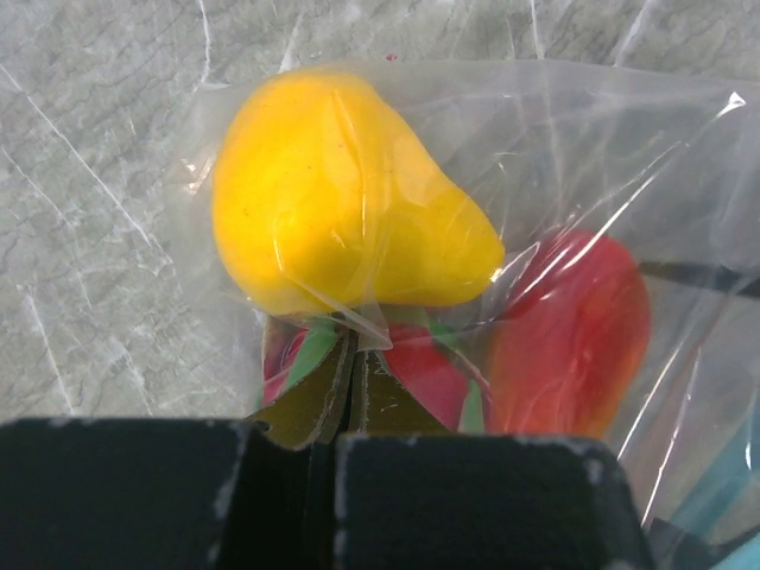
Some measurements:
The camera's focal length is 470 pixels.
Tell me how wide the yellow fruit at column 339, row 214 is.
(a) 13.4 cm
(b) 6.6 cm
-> b
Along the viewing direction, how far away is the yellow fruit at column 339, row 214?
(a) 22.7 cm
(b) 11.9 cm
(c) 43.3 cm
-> b
